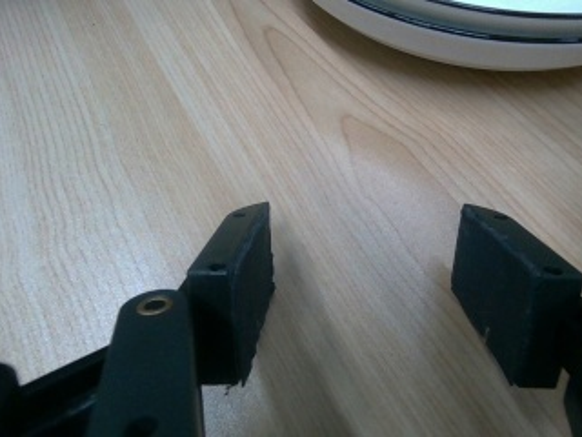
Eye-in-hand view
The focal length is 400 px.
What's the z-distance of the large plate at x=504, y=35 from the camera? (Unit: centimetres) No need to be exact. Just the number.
11
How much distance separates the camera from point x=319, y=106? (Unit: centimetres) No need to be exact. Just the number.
14
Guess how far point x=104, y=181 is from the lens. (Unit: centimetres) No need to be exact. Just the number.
13
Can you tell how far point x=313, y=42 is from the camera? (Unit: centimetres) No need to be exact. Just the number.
16
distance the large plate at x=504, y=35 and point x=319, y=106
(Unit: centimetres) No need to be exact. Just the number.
6
